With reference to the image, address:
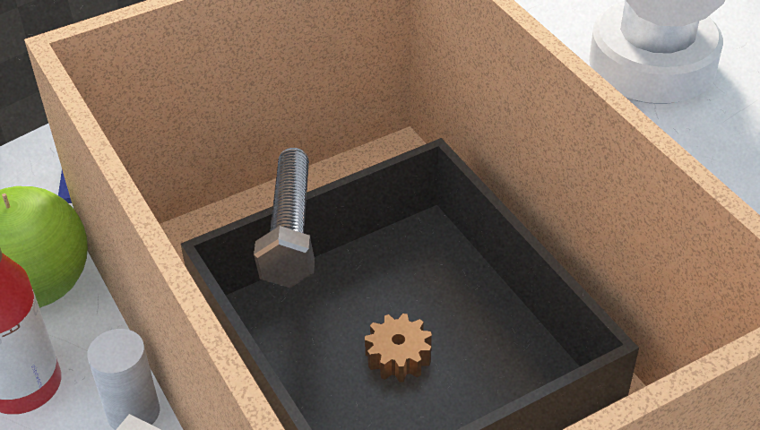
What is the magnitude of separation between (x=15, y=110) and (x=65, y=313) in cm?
48.2

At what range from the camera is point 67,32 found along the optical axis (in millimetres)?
660

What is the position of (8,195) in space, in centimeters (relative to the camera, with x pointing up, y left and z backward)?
(1.2, 22.8, -70.8)

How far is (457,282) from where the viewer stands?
29.10 inches

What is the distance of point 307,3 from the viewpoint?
0.730 metres

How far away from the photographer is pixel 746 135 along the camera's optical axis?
0.843m

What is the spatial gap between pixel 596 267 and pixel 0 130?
0.704 metres

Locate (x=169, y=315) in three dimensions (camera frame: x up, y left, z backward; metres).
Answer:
(-0.048, 0.101, -0.554)

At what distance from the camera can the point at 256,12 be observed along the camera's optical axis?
2.345ft

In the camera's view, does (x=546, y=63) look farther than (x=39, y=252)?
No

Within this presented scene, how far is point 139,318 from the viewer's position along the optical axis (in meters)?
0.660

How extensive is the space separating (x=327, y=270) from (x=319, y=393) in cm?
9.8

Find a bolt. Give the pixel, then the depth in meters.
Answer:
[286, 236], 0.645 meters

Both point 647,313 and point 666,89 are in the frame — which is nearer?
point 647,313

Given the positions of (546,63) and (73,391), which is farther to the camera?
(73,391)

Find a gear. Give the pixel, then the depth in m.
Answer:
[398, 348], 0.683 m

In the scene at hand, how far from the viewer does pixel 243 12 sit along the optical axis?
27.91 inches

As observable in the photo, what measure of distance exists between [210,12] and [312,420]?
25.1 cm

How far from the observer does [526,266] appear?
0.703m
